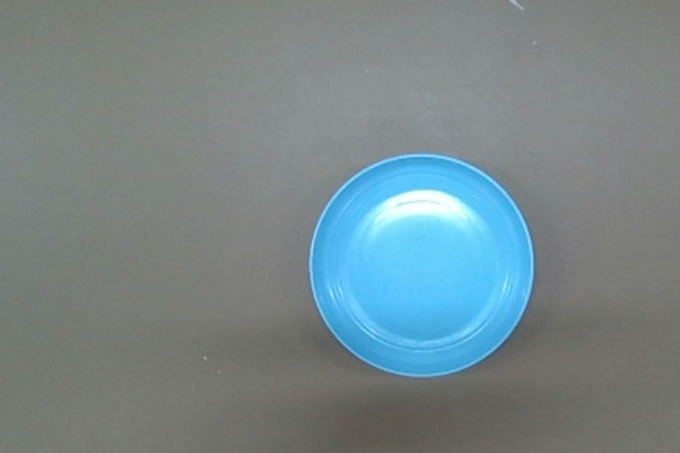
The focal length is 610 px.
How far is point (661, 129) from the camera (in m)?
0.55
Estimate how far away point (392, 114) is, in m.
0.55
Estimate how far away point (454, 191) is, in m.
0.54
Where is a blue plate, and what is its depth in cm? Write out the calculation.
Location: (421, 246)
Edges: (310, 265), (532, 265)
Span in the image = 532 - 310 = 222 px
True span: about 19.6 cm
Depth = focal length * true span / span in the image = 610 * 19.6 / 222 = 53.9 cm
